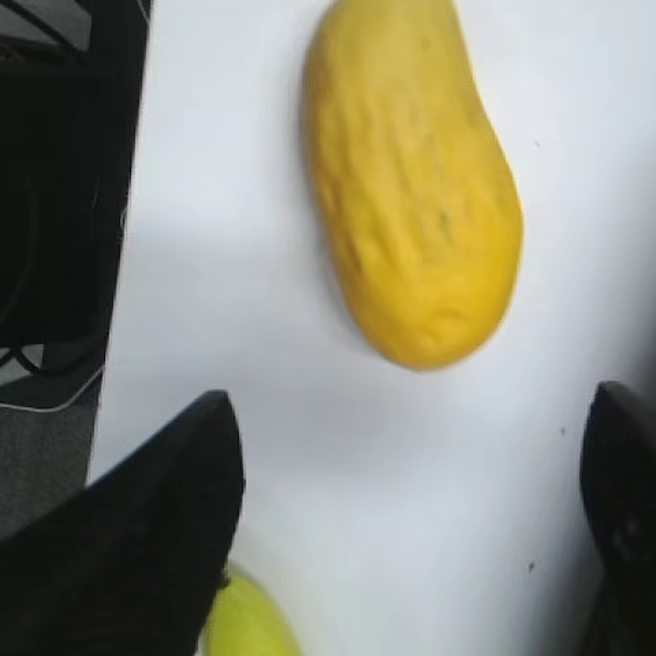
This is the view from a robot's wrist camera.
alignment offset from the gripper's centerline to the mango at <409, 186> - 1 millimeter to the left and 28 millimeters up
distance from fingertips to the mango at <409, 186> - 81 millimeters
